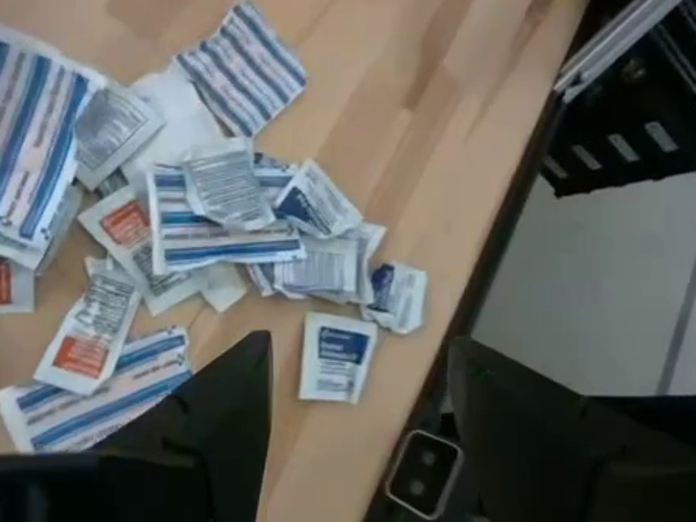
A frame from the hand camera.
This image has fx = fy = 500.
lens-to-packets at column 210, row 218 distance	252mm
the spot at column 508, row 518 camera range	81mm
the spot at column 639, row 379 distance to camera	1787mm
